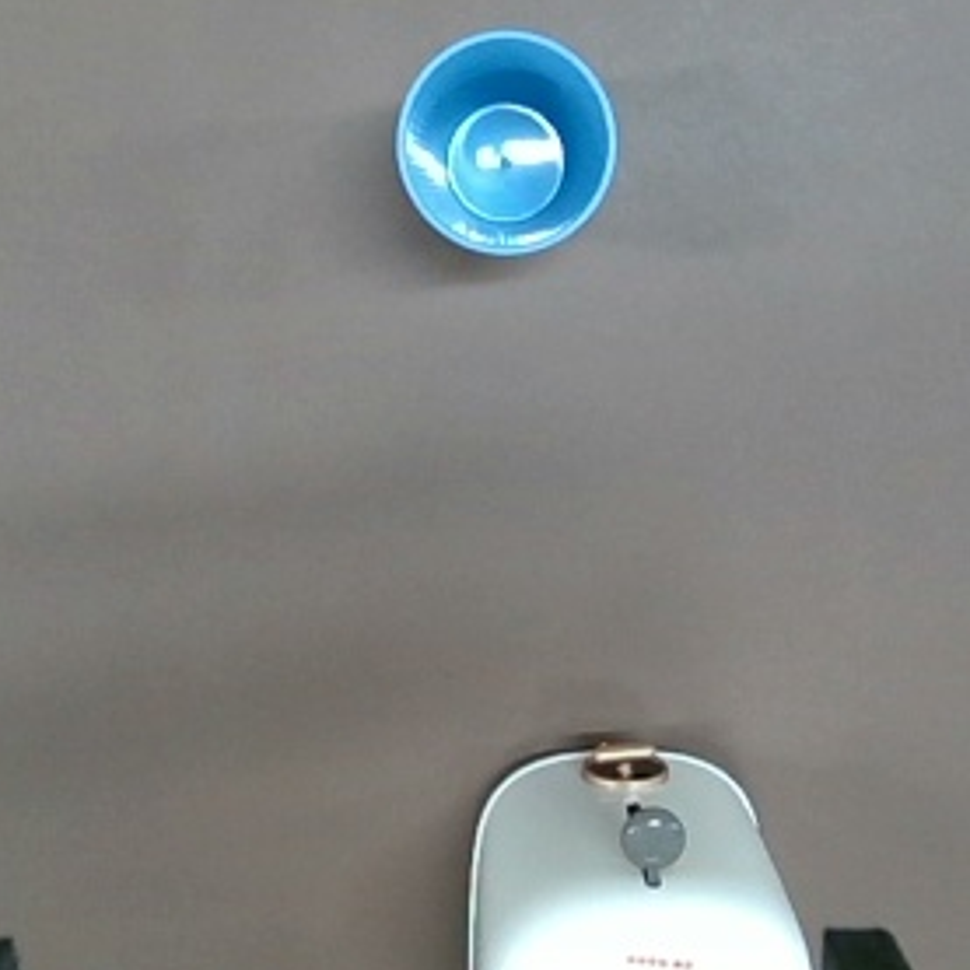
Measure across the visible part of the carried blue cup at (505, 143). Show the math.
True size ≈ 8.9 cm
Opposite edges: (397, 143), (614, 143)
Size in pixels = 614 - 397 = 217 px
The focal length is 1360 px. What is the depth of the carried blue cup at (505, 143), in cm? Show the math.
Distance from the camera = focal length * true size / size in pixels = 1360 * 8.9 / 217 = 55.8 cm
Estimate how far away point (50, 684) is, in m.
0.652
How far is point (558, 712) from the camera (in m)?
0.653
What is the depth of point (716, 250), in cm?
61.8
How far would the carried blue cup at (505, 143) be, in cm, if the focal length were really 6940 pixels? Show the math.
Distance from the camera = focal length * true size / size in pixels = 6940 * 8.9 / 217 = 284.6 cm
